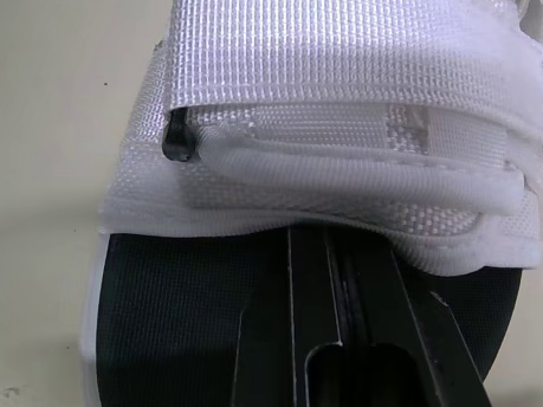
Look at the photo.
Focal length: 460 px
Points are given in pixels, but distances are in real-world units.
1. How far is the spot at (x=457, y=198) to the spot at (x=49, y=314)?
Somewhere around 8.1 centimeters.
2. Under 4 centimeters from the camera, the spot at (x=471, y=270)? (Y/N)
N
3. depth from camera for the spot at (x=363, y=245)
The spot at (x=363, y=245) sits about 7.3 centimeters away.
